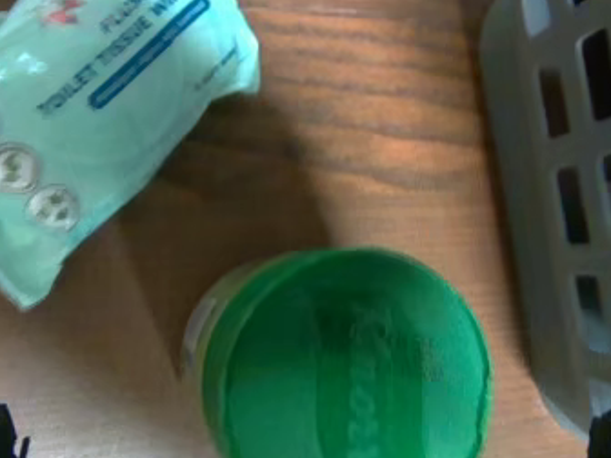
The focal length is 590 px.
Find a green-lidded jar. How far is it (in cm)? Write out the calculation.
Pixel: (340, 366)
Edges: (215, 439), (481, 335)
Span in pixels = sqrt((481 - 215)**2 + (439 - 335)**2) = 286 px
True span ~ 6.6 cm
Depth = focal length * true span / span in pixels = 590 * 6.6 / 286 = 13.6 cm
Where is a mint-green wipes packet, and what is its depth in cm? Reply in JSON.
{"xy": [26, 109], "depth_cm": 15.7}
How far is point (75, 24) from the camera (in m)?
0.163
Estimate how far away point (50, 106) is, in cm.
15.9
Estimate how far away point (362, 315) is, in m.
0.133
